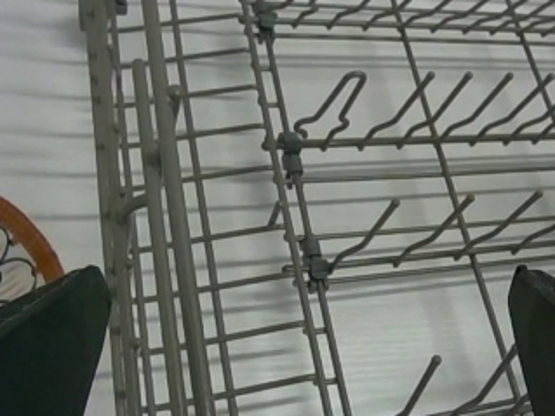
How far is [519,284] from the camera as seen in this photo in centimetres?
14.1

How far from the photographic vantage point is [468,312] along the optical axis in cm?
44.7

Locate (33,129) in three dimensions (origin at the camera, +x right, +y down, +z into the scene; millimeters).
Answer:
(-152, -49, 441)

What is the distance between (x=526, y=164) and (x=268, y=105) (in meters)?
0.205

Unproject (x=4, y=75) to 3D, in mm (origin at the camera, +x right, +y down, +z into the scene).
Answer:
(-176, -86, 455)

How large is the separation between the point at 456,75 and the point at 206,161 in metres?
0.220

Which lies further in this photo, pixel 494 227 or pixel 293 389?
pixel 494 227

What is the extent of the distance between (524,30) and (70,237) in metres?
0.392

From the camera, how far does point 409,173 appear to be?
478 millimetres

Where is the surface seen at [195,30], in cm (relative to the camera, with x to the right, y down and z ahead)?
(-5.8, -12.7, 49.2)

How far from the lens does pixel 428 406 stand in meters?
0.408

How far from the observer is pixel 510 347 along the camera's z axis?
43.9 cm

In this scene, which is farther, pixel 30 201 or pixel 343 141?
pixel 343 141

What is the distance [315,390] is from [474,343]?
114mm

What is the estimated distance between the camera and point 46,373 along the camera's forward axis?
0.399ft

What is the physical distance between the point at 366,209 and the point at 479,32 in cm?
21.3

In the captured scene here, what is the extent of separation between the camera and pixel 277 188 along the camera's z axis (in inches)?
16.59

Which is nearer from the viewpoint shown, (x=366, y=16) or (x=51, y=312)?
(x=51, y=312)

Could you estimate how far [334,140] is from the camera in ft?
1.508

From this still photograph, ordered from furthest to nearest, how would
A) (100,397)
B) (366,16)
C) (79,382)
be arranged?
(366,16) > (100,397) > (79,382)

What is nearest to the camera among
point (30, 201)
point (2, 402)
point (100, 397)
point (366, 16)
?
point (2, 402)

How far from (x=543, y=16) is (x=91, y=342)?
1.772 ft

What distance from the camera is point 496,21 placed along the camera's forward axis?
0.574m
